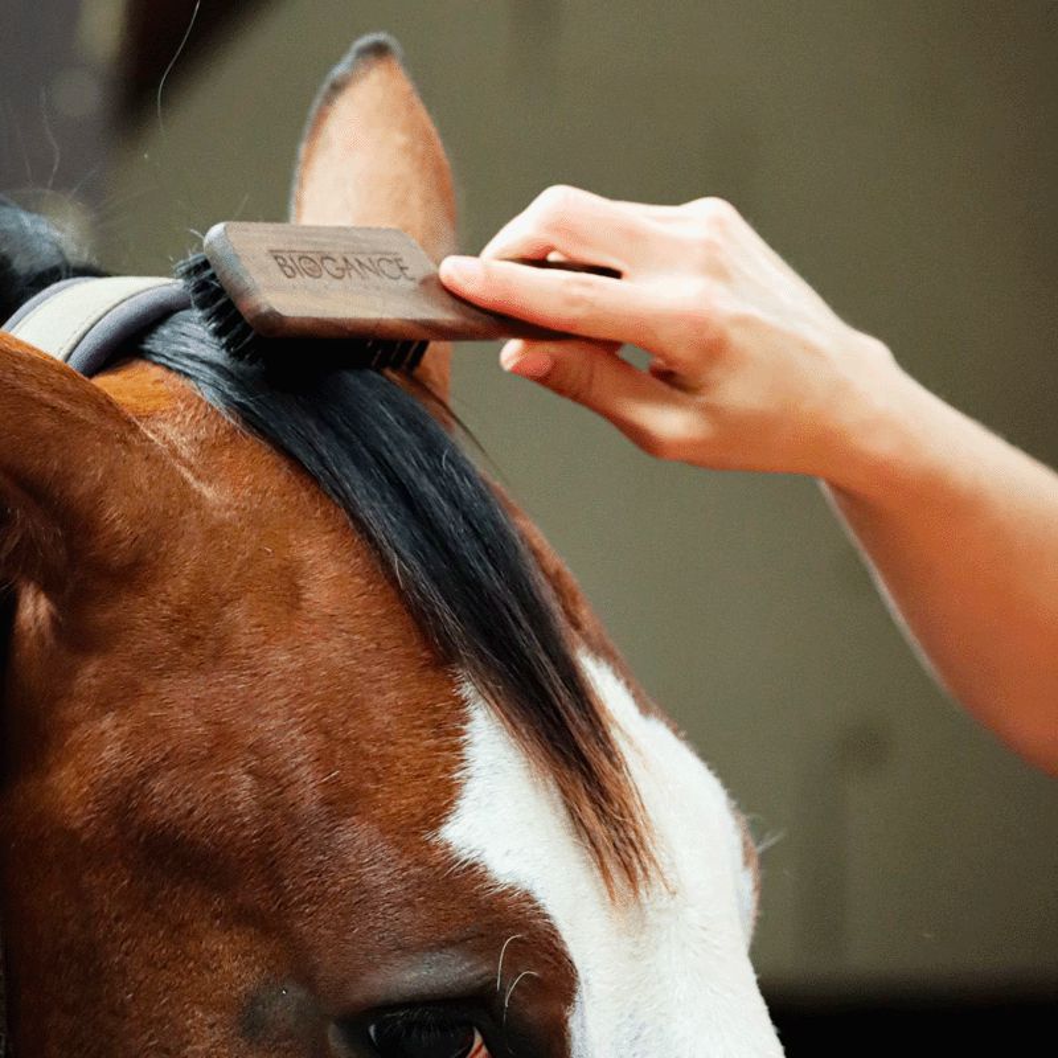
Euclidean the surface at column 537, row 356–the wooden brush at pixel column 336, row 294: 9.2 cm.
larger camera distance the wooden brush at pixel column 336, row 294 or the surface at column 938, row 441: The surface at column 938, row 441.
the surface at column 491, row 602 depth from viewpoint: 75.7 cm.
depth of the surface at column 222, row 394: 77.9 cm.
the surface at column 537, row 356 z-depth: 81.2 cm.
